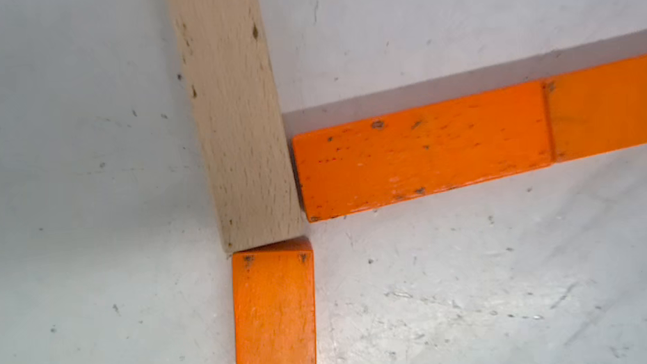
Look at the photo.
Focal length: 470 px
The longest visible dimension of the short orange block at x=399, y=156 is 8.5 centimeters.
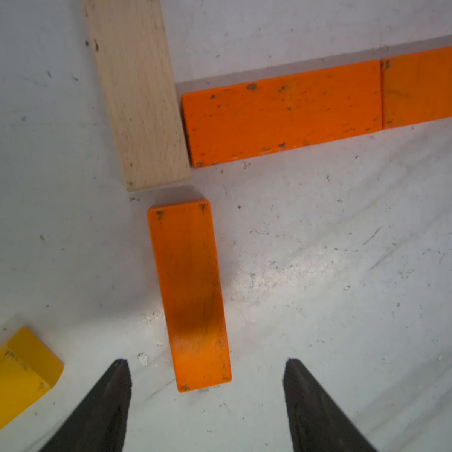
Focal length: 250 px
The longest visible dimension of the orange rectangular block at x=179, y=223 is 8.9 centimeters.
